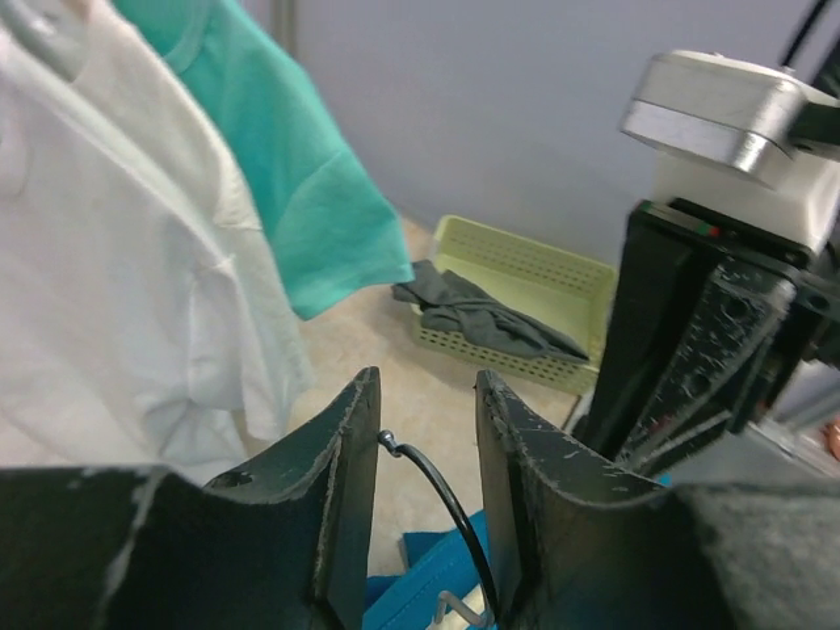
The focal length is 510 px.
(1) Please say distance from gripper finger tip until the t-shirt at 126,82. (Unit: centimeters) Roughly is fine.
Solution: 31 cm
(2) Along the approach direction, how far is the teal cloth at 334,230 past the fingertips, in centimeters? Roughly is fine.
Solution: 24 cm
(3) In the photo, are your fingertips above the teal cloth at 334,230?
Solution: no
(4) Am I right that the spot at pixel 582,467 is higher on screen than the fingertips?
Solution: no
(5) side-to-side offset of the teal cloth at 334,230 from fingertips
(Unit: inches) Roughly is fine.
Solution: left 3 in
